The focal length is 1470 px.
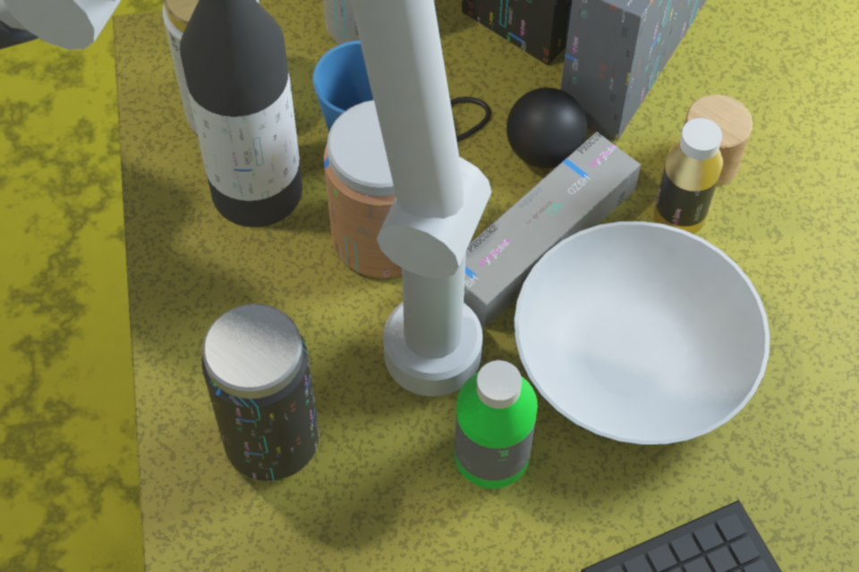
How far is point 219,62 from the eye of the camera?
1032 millimetres

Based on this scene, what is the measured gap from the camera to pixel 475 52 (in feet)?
4.259

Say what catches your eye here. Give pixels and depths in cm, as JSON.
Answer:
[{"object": "jar", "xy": [261, 391], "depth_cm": 96.5}, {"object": "bottle", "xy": [690, 177], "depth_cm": 113.2}]

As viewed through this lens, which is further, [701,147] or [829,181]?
[829,181]

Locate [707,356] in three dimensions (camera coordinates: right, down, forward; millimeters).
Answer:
(216, 54, 1138)

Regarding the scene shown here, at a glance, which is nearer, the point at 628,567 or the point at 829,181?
the point at 628,567

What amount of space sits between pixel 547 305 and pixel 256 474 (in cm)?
26.1

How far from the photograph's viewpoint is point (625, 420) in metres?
1.106

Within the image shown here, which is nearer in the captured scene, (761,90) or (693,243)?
(693,243)

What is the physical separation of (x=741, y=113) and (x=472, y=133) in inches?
8.85

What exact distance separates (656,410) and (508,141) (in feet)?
0.852

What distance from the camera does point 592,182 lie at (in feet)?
3.876

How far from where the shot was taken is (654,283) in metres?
1.168

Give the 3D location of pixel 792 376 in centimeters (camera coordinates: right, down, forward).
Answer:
(28.1, 7.0, 113.7)

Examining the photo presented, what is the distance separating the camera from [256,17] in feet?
3.373

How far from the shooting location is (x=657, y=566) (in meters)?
1.041

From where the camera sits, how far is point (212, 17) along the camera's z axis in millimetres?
1013

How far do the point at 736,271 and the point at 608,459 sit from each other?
18.0 cm
